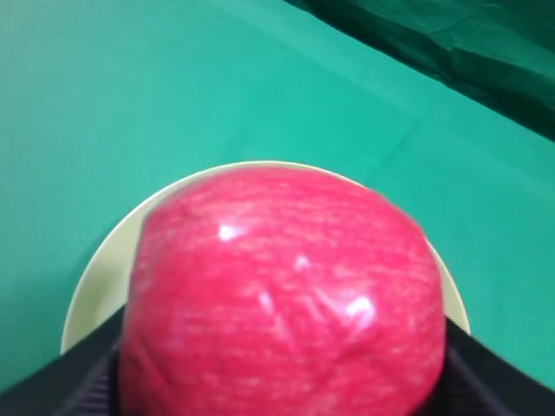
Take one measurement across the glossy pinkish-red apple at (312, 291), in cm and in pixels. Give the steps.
Physical span: about 6.1 cm
Opposite edges: (130, 291), (440, 291)
Span in the image = 440 - 130 = 310 px
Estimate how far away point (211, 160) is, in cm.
27.6
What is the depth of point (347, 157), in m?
0.284
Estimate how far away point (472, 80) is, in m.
0.347
